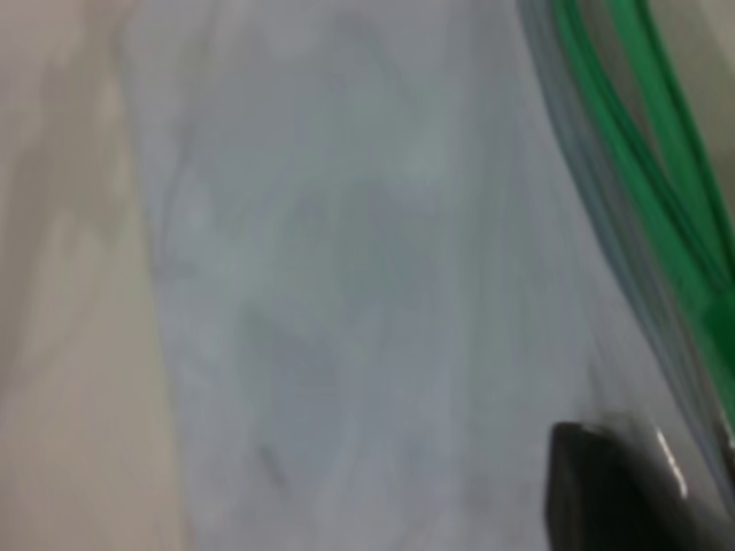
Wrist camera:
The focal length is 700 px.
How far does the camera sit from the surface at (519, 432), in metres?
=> approximately 0.157 m
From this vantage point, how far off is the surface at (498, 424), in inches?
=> approximately 6.4 in
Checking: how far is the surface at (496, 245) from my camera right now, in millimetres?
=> approximately 164 mm
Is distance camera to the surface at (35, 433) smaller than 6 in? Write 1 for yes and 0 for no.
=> 0
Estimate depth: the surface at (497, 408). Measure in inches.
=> approximately 6.4 in
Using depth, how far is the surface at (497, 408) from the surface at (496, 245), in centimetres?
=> approximately 3.8 cm
